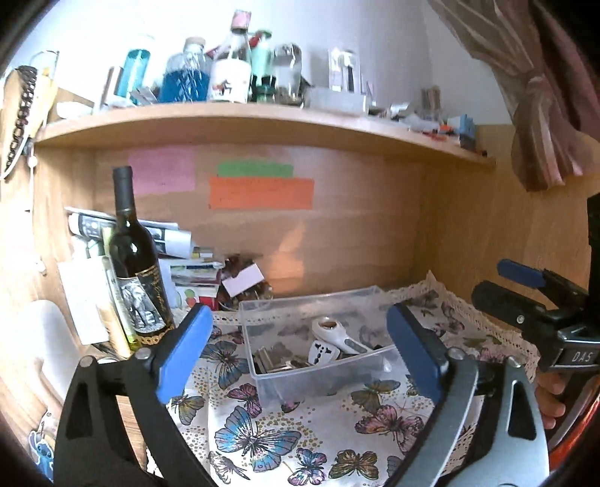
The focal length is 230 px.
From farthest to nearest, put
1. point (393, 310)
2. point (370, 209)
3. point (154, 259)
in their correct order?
point (370, 209), point (154, 259), point (393, 310)

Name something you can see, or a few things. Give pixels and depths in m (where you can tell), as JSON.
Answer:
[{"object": "white plug adapter", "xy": [323, 352], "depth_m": 0.290}, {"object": "clear plastic bin", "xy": [322, 386]}, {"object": "butterfly cloth", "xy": [262, 442]}, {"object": "cluttered shelf", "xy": [262, 116], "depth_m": 0.199}, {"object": "dark wine bottle", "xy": [137, 270], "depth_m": 0.225}]

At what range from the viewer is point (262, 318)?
389mm

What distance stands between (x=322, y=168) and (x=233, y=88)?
27.1cm

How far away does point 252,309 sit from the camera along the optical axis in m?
0.37

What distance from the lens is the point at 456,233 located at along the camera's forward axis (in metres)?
0.44

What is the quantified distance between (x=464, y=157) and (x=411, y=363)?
360 millimetres

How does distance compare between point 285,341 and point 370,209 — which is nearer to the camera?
point 285,341

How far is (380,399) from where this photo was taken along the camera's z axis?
240mm

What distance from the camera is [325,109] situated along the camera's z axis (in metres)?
0.21

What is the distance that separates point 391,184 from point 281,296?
0.36m

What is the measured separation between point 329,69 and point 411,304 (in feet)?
1.75

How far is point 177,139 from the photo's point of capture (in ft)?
1.00

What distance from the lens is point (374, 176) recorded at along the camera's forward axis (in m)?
0.48

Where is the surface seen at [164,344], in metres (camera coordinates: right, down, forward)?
(-0.054, 0.040, 0.073)

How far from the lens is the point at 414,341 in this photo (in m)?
0.08

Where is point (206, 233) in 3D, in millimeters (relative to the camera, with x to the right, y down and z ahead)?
(-180, -17, 421)

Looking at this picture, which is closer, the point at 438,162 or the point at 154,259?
the point at 154,259
